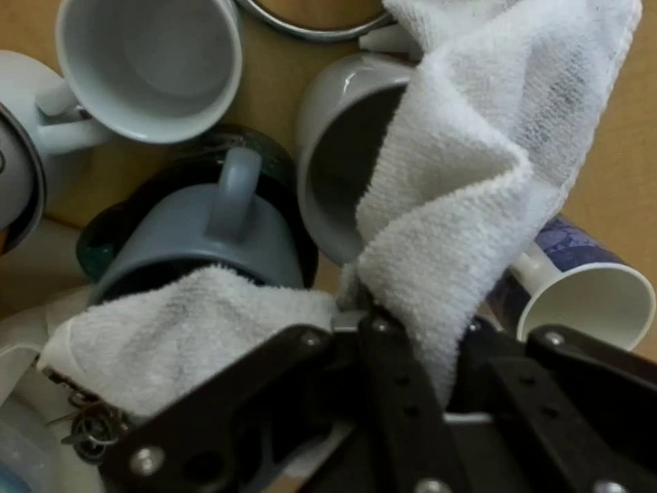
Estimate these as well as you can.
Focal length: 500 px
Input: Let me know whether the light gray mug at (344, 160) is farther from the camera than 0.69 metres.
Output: No.
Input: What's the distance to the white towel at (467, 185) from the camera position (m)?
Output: 0.136
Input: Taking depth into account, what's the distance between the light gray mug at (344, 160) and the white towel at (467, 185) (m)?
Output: 0.190
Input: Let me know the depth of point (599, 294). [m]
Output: 0.320
